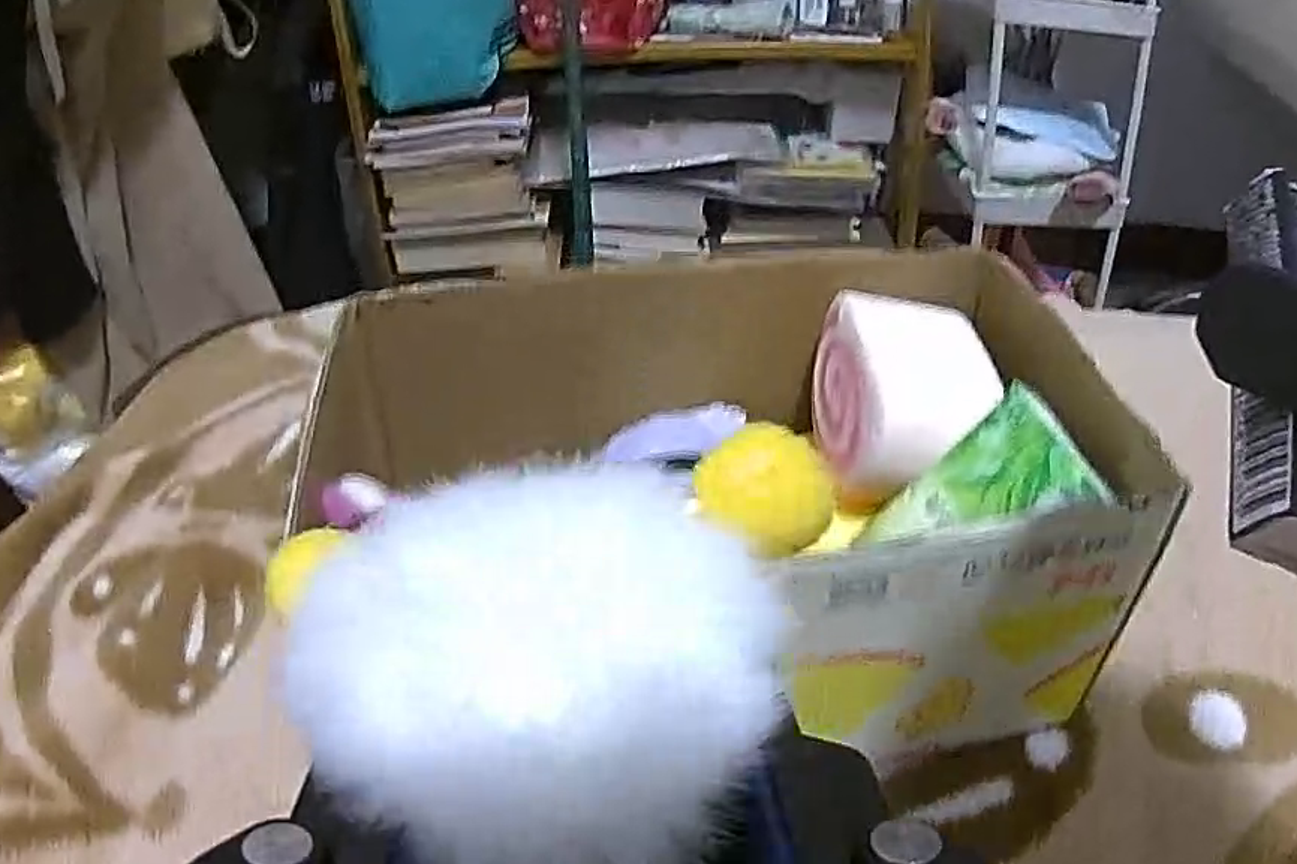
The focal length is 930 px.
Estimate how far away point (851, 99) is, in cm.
109.3
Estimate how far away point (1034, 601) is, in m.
0.236
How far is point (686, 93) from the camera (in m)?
1.085
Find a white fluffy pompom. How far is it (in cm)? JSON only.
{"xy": [530, 674], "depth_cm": 7.5}
